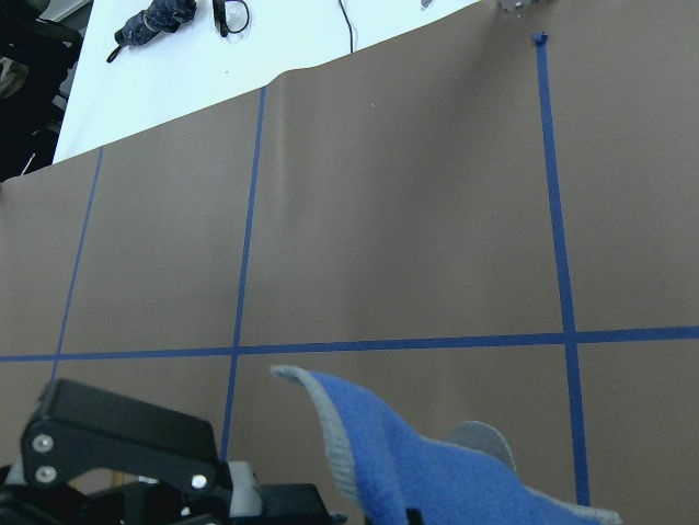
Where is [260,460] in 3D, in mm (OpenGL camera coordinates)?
(-103, -229, -586)

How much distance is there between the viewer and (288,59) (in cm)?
92.4

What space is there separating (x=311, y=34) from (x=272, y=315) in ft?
1.803

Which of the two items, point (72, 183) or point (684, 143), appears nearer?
point (684, 143)

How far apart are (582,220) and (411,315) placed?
191mm

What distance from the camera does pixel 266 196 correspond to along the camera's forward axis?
0.703m

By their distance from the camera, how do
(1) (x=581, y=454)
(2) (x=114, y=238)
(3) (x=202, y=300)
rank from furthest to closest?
(2) (x=114, y=238)
(3) (x=202, y=300)
(1) (x=581, y=454)

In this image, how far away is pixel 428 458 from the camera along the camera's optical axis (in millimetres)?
207

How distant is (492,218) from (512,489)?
0.344 m

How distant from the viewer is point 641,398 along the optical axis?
41.2 centimetres

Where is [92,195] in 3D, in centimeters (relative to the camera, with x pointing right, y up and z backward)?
(-47.9, 12.5, -94.5)

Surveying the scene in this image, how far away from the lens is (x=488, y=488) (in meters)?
0.214

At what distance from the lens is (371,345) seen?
555mm

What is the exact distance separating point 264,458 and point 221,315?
0.199 metres

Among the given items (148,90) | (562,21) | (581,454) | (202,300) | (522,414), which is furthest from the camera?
(148,90)

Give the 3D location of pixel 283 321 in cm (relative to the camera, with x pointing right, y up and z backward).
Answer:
(-8.2, -7.3, -62.7)

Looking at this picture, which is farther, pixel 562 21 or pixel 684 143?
pixel 562 21

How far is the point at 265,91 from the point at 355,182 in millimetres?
250

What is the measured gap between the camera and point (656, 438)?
15.70 inches

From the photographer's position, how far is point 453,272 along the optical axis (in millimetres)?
528

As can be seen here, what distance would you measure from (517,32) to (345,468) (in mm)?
541

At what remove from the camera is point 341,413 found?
0.188m
